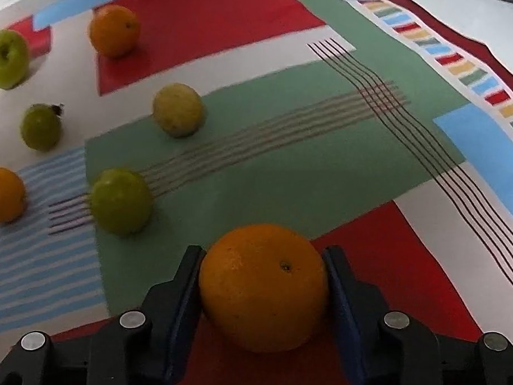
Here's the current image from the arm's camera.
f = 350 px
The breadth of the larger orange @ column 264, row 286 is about 3.9 cm.
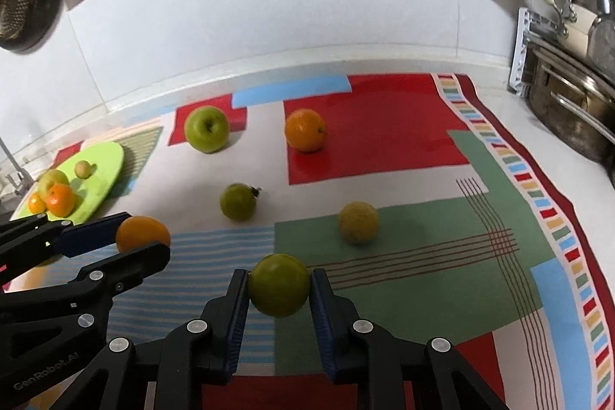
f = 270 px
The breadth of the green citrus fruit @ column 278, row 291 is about 2.7 cm.
